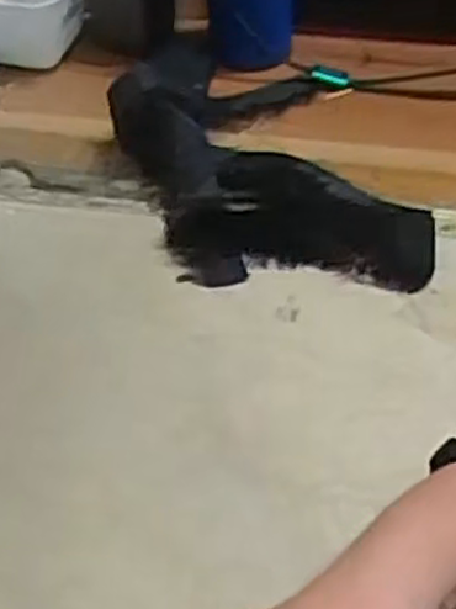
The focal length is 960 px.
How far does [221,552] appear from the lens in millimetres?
461

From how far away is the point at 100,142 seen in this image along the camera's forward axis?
64.7cm

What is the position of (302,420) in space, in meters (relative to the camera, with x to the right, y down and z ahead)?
(0.038, 0.059, 0.500)

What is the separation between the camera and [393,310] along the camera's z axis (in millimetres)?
547

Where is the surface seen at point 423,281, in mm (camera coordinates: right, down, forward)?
(112, -14, 555)

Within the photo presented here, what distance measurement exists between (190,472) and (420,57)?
365 millimetres

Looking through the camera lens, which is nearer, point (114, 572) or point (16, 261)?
point (114, 572)

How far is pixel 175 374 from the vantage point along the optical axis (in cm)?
52.7

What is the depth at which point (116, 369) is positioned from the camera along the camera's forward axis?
527mm

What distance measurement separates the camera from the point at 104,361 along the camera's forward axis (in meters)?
0.530

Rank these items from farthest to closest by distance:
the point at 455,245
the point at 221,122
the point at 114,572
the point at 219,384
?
the point at 221,122 → the point at 455,245 → the point at 219,384 → the point at 114,572

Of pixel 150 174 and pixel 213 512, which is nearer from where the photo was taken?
pixel 213 512

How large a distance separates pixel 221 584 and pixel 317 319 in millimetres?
163

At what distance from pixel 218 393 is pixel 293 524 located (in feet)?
0.269

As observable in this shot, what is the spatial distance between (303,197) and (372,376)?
12.8 cm

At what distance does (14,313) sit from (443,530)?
0.998 feet

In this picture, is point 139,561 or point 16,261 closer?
point 139,561

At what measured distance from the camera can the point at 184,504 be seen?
47.3cm

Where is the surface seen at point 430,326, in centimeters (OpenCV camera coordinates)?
(11.3, 1.1, 54.0)

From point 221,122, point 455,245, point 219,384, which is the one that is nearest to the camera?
point 219,384

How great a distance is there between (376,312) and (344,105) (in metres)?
0.188

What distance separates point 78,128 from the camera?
26.02 inches

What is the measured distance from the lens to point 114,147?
2.078ft
